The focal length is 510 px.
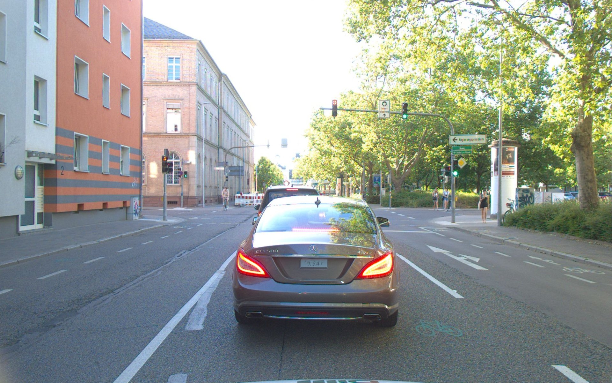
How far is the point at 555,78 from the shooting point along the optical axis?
16682 mm

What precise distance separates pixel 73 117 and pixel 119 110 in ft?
16.3

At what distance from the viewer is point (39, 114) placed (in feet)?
56.3

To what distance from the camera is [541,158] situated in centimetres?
4902

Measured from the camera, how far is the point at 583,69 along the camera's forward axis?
14887 millimetres

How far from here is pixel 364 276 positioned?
5.00 metres

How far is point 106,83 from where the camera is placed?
22.7 meters

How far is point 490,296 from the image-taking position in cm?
772

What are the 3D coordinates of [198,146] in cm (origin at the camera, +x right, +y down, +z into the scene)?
(-989, -349, 4517)

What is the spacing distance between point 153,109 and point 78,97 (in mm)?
25316

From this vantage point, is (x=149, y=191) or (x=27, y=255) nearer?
(x=27, y=255)

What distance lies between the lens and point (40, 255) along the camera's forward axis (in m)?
12.2

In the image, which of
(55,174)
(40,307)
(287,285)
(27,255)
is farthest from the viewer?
(55,174)

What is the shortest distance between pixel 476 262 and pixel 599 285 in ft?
9.85

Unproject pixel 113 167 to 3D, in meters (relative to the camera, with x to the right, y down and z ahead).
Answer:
(-8.88, -0.89, 23.20)

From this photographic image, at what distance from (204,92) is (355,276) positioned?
4467 centimetres

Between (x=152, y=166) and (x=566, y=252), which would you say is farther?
(x=152, y=166)

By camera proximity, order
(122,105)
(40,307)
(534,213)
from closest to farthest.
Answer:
1. (40,307)
2. (534,213)
3. (122,105)

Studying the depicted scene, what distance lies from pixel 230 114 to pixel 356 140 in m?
16.2

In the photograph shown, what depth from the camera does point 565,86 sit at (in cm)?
1551

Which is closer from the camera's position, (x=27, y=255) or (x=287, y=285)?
(x=287, y=285)

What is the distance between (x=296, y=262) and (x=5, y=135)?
13141 millimetres

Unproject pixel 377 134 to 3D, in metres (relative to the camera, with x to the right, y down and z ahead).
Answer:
(6.60, -5.09, 51.19)
